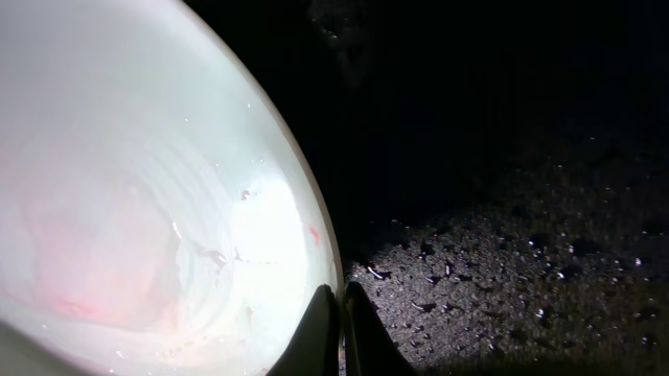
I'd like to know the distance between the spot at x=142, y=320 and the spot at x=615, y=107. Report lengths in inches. 6.9
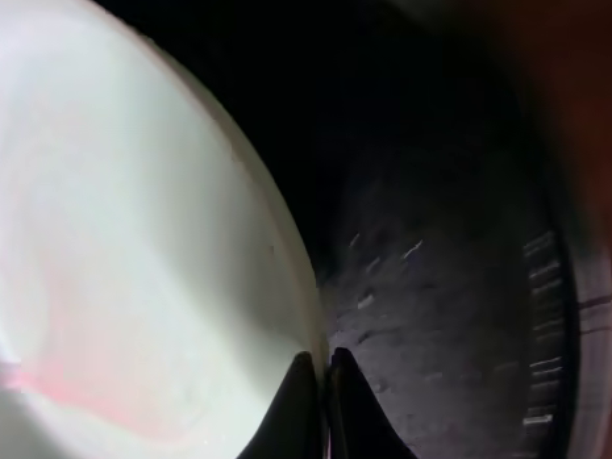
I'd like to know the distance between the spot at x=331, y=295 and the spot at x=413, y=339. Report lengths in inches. 1.7
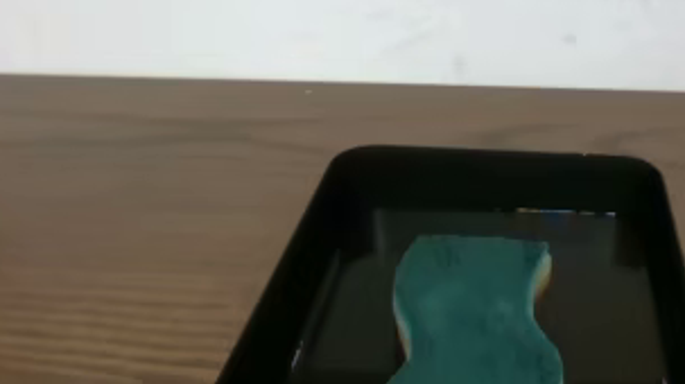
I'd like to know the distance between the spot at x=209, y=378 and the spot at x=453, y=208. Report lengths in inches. 6.9
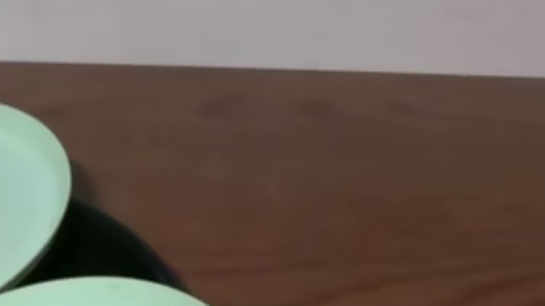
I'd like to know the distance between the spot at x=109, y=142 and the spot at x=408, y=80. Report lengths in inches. 12.0
